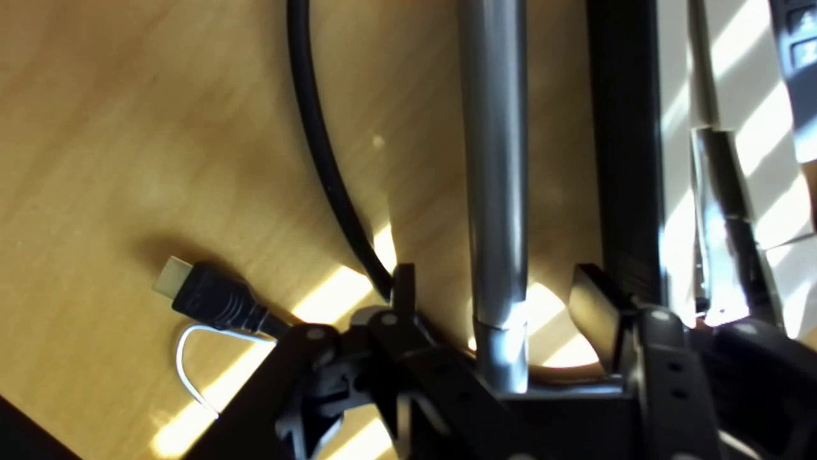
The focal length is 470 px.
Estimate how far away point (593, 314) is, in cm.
14.9
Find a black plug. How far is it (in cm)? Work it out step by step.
Position in the image: (214, 299)
Endpoints: (211, 326), (235, 278)
Span in pixels = √((235 - 211)² + (326 - 278)²) = 54 px
Physical span ≈ 1.9 cm
Depth = focal length · physical span / span in pixels = 470 · 1.9 / 54 = 16.5 cm
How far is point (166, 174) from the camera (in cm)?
17.3
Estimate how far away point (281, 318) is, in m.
0.185
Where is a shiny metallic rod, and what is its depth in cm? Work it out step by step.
Position in the image: (492, 18)
Endpoints: (468, 197), (526, 195)
Span in pixels = √((526 - 468)² + (197 - 195)²) = 58 px
Physical span ≈ 1.8 cm
Depth = focal length · physical span / span in pixels = 470 · 1.8 / 58 = 14.6 cm
